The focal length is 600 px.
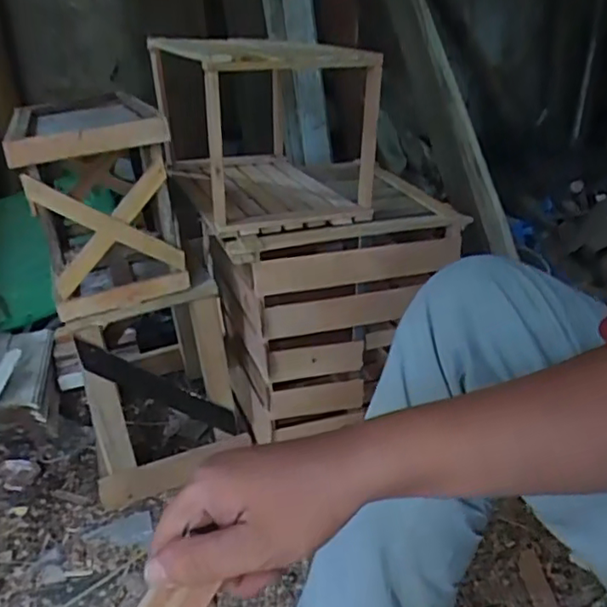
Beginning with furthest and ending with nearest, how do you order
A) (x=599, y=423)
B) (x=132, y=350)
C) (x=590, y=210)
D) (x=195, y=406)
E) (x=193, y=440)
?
1. (x=590, y=210)
2. (x=132, y=350)
3. (x=193, y=440)
4. (x=195, y=406)
5. (x=599, y=423)

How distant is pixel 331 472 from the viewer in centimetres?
33.5

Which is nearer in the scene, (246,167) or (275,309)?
(275,309)

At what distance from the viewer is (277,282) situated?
2.885ft

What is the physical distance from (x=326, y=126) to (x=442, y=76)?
0.397m

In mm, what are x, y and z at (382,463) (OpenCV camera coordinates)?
(45, 91, 341)

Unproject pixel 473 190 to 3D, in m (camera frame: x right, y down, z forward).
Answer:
(0.410, -0.272, 1.446)

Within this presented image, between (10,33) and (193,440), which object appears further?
(10,33)

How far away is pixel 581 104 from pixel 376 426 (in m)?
2.454

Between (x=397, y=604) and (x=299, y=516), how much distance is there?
30.0cm

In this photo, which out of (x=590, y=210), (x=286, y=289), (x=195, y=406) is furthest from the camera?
(x=590, y=210)

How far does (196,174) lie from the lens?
1111 millimetres

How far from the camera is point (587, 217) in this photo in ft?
6.426

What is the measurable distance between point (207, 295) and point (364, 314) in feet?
0.824

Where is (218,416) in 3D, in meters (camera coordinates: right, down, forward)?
(-0.146, 0.194, 1.025)

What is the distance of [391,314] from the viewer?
3.202ft

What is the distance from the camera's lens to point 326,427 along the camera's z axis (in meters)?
1.019

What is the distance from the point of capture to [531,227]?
1.882 m

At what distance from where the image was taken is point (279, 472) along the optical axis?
33.0 cm

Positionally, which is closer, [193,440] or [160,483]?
[160,483]

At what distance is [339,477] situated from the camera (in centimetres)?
33.4

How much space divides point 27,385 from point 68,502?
279mm

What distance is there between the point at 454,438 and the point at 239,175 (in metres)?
0.865
